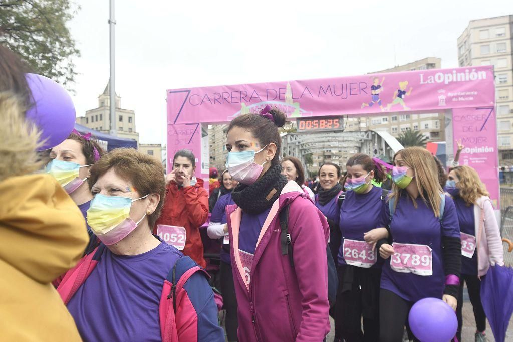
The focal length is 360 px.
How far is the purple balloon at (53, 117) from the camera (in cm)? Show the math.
Opposite edges: (41, 75), (42, 151)
Real size ≈ 30.2 cm
Size in the image = √((42 - 41)² + (151 - 75)²) = 76 px
Depth = focal length × real size / size in the image = 360 × 30.2 / 76 = 143.1 cm
